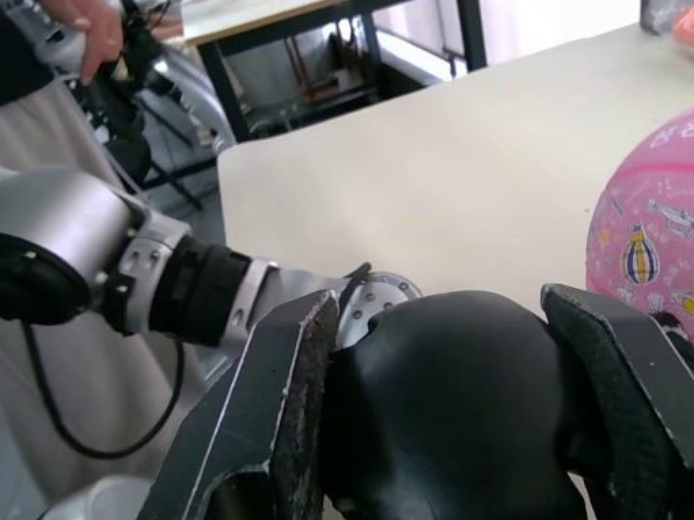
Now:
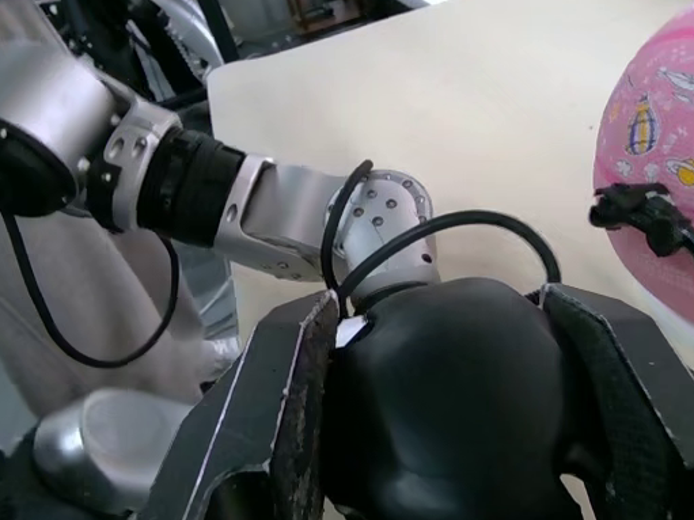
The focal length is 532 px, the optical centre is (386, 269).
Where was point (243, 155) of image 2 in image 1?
[249, 260]
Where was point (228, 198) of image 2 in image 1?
[235, 303]
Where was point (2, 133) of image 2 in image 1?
[31, 255]
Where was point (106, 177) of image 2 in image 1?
[122, 288]
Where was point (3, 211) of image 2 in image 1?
[22, 319]
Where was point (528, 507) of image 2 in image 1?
on the gripper
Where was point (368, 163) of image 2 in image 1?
[367, 266]
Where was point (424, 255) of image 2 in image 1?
hidden
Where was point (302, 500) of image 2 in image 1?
on the gripper
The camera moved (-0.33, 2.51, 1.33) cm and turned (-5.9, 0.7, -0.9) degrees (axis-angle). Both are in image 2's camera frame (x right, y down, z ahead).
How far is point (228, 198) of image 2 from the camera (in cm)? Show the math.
Same point in image 1: (235, 303)
Lens distortion: small
Corrected for the turn = (235, 303) rotated by (5.9, -0.7, 0.9) degrees = (228, 246)
Shift in y = 246 - 198 = 48 px
Pixels from centre = 246 - 269 = -23 px
Depth = (focal length × move down - pixels from centre × move ahead) / shift = (532 × 2.51 - (-23) × 1.33) / 48 = (1335.32 - (-30.59)) / 48 = 1365.91 / 48 = 28.5 cm
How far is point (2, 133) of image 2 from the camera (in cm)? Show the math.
Same point in image 1: (31, 255)
Lens distortion: too large to triangulate
Depth by eye ≈ 23.5 cm
